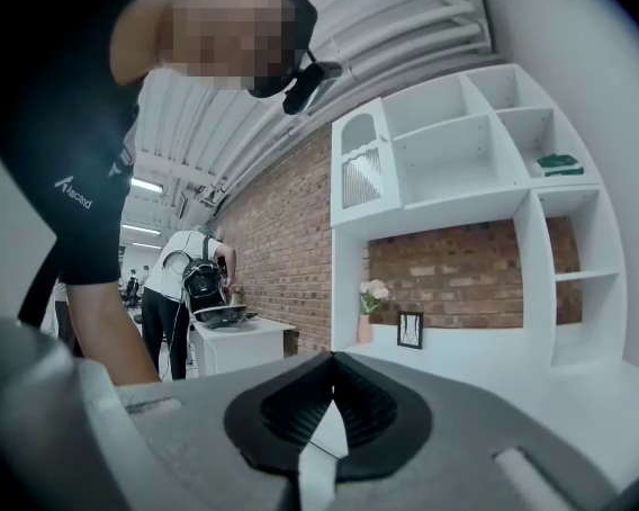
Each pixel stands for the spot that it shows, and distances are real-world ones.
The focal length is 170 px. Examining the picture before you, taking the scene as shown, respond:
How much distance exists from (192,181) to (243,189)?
3.474 feet

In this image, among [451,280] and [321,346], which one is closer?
[451,280]

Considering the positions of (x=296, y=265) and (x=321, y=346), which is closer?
(x=321, y=346)

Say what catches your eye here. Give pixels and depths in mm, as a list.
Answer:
- table (244, 347): 926 mm
- brick wall (279, 235): 1588 mm

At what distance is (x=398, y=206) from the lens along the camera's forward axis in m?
0.52

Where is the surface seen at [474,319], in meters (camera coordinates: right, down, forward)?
(0.650, 0.267, 0.521)

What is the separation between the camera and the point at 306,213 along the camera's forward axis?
1375mm

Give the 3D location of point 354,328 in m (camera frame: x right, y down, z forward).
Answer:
(0.164, 0.344, 0.748)

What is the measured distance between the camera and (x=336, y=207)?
71.0cm

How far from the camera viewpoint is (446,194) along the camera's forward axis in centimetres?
62.3

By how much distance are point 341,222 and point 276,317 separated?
1129 mm

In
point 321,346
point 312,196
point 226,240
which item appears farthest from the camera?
point 226,240

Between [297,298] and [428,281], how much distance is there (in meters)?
0.93

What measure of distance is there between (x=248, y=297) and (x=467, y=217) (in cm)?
201.7

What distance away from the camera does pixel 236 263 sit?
2.19 metres

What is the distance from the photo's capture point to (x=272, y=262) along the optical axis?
159.4cm

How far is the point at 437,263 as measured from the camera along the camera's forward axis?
0.68m

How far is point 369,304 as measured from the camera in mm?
733
